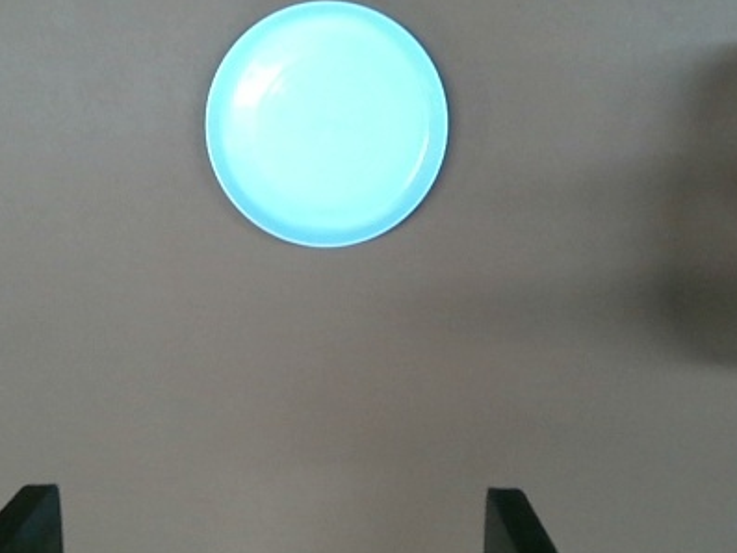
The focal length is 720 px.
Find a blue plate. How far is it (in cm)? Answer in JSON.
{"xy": [325, 117], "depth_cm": 55.7}
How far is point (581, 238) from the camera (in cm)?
57.2
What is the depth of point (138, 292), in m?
0.602
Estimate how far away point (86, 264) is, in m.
0.600
